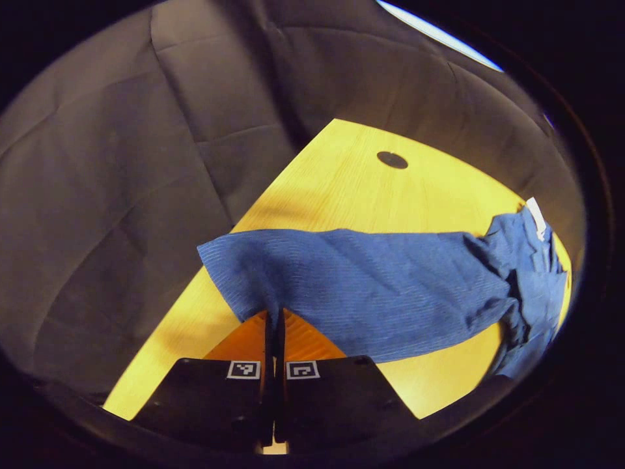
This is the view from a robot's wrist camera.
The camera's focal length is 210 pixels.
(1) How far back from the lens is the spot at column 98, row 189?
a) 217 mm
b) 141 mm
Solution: a
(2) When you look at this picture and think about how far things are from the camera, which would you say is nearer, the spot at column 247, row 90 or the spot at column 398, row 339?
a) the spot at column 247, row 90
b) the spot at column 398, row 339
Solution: b
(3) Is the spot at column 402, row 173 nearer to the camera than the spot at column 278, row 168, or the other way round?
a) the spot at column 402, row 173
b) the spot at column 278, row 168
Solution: a
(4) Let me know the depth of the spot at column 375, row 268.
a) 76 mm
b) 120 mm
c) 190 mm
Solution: c
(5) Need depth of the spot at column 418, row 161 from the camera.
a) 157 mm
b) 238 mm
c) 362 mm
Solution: c
